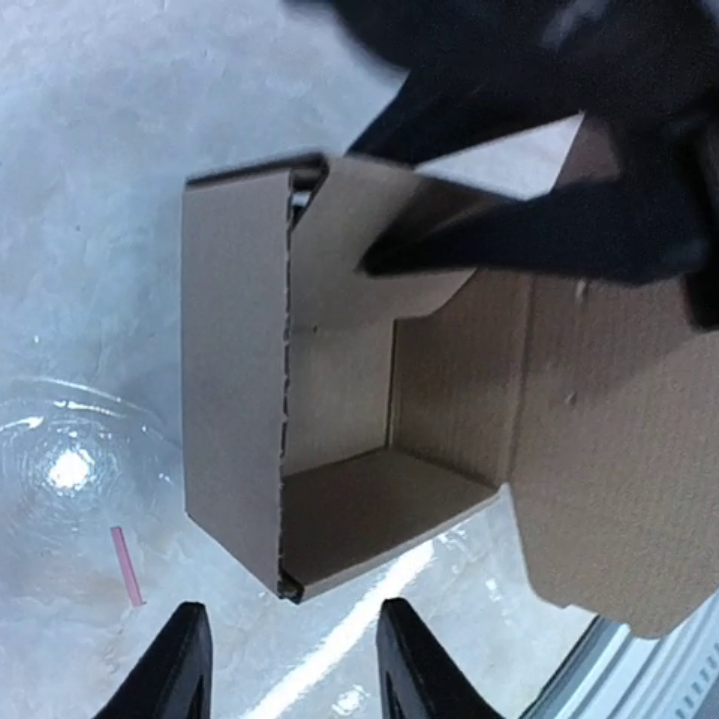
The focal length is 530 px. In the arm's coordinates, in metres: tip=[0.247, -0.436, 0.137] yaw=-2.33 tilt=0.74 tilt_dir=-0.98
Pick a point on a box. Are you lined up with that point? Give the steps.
Box: at (363, 411)
Spot straight below the gripper: (234, 557)
Gap right in the image ≈ 0.052 m
Gap up in the image ≈ 0.059 m
Image right, in the arm's axes = (cos(yaw), sin(yaw)) = (cos(-2.33), sin(-2.33)) = (-0.688, -0.725)
Image up, in the arm's axes = (-sin(yaw), cos(yaw)) = (0.725, -0.688)
Move = gap right × image right + gap up × image up = 0.052 × (-0.688, -0.725) + 0.059 × (0.725, -0.688) = (0.007, -0.078) m
Target = tip + move = (0.247, -0.436) + (0.007, -0.078) = (0.254, -0.514) m
Distance to move = √(0.007² + (-0.078)²) = 0.078 m
Lined up (within 0.02 m)? 0.078 ≥ 0.02, so no
